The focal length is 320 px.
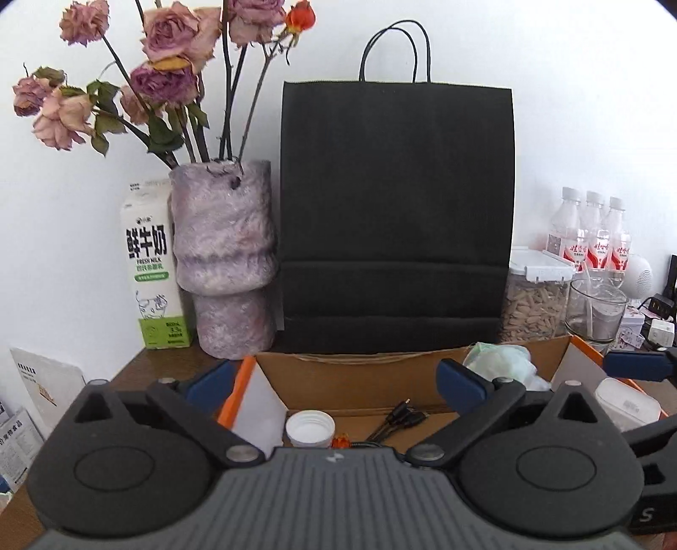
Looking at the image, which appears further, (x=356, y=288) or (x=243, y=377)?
(x=356, y=288)

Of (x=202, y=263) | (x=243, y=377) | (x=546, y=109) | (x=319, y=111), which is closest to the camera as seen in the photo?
(x=243, y=377)

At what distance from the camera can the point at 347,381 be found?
27.1 cm

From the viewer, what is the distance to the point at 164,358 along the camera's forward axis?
1.230 feet

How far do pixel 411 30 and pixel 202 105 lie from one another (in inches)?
12.65

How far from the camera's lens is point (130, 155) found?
0.410 metres

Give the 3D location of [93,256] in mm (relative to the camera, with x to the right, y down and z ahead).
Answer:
(-458, -51, 468)

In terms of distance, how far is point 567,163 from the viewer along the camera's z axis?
379 mm

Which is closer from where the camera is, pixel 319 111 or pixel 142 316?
pixel 319 111

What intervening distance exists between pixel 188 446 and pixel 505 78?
1.744 ft

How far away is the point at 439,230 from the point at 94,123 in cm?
40.5

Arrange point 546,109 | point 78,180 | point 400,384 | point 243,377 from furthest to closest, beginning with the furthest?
point 78,180, point 546,109, point 400,384, point 243,377

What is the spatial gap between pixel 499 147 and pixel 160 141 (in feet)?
1.205

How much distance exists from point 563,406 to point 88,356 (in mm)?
801

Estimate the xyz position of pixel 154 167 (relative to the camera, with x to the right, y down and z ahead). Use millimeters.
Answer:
(-287, -182, 417)

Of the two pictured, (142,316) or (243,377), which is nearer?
(243,377)

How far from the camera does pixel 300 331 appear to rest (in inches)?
14.15

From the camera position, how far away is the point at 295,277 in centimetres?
34.4

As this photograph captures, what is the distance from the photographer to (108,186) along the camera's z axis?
0.427 meters

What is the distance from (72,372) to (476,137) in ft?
3.082

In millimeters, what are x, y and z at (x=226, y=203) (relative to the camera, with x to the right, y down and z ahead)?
(-116, -84, 313)

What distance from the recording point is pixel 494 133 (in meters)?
0.274

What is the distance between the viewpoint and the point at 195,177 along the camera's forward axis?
29.7cm
